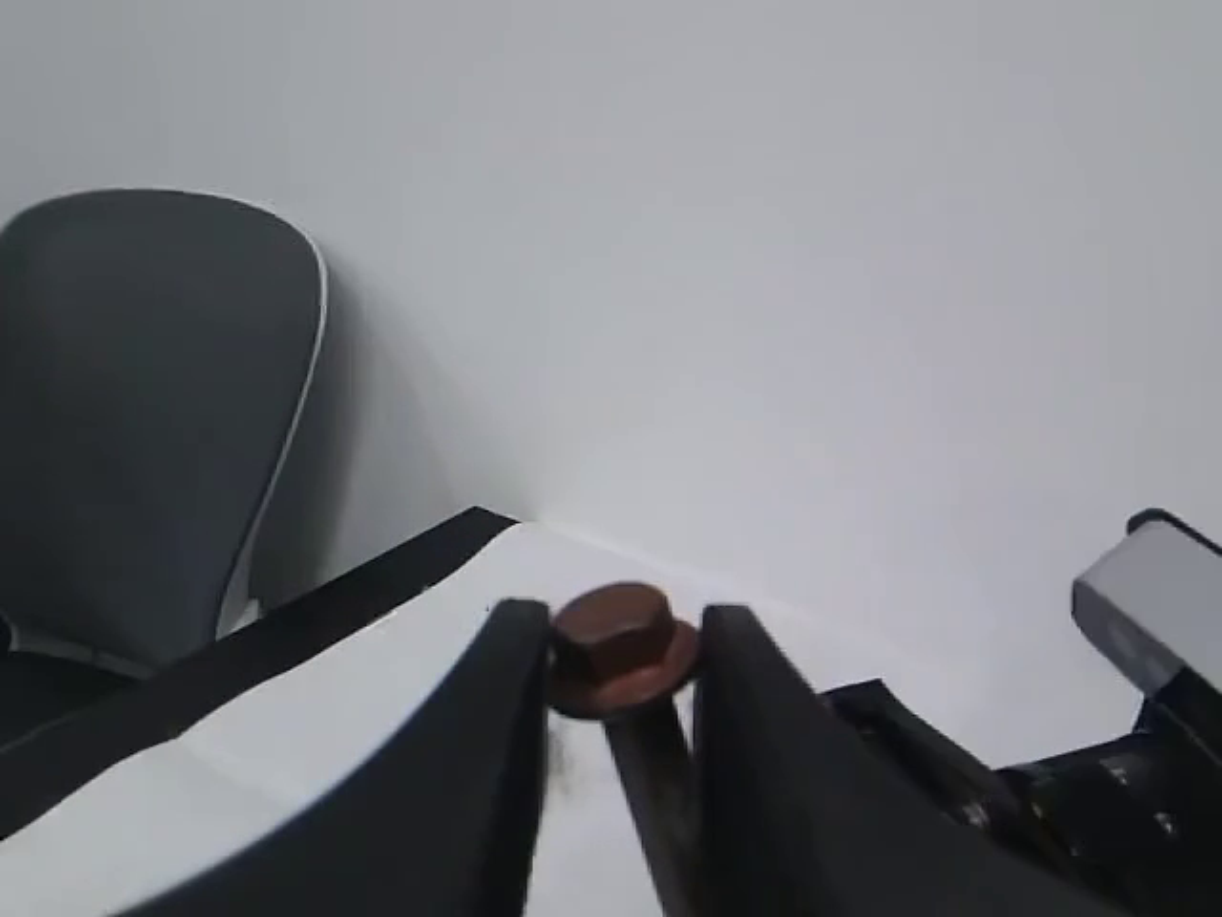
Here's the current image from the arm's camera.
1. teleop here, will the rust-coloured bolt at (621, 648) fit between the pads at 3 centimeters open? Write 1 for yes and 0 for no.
1
